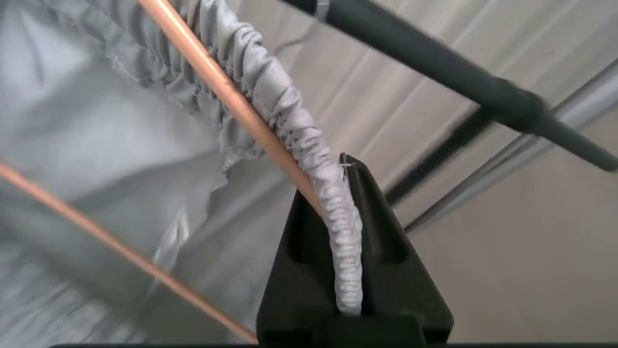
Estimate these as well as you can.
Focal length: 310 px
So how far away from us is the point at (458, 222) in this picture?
135.0 cm
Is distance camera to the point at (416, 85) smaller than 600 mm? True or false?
false
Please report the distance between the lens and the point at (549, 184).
111.0 cm
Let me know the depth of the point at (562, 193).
107.0 cm
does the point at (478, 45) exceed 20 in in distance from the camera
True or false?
true
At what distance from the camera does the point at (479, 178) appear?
137.7 cm
